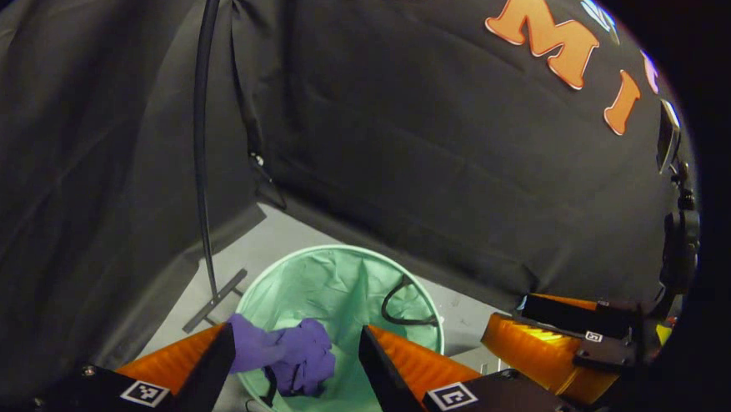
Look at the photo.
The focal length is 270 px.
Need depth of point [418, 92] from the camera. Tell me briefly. Estimated at 68.1 centimetres.
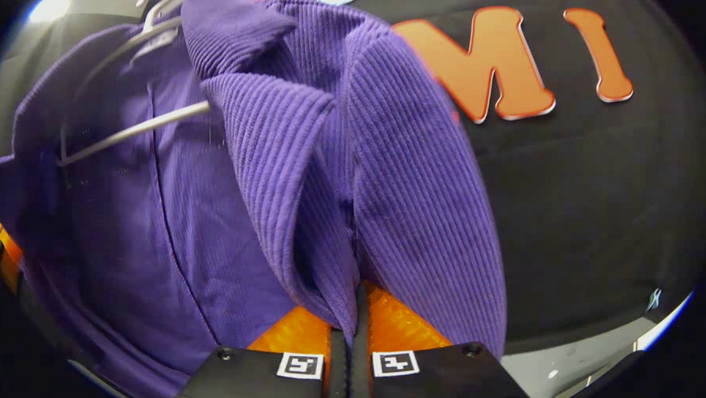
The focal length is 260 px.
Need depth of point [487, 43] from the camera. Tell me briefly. Estimated at 40.8 centimetres.
